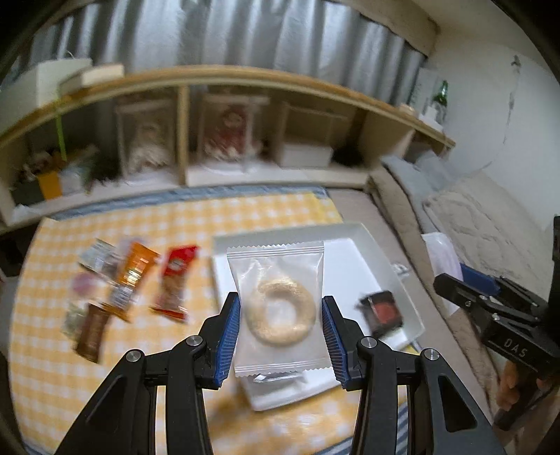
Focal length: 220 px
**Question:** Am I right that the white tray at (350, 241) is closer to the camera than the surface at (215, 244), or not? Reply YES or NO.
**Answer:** NO

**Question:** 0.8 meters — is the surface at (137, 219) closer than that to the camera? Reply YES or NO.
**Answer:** YES

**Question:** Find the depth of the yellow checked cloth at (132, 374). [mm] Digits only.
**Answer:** 55

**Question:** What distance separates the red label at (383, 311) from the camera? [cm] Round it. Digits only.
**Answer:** 35

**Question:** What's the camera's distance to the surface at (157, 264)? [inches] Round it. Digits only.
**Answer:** 13

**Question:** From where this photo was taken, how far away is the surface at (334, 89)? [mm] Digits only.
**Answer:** 426

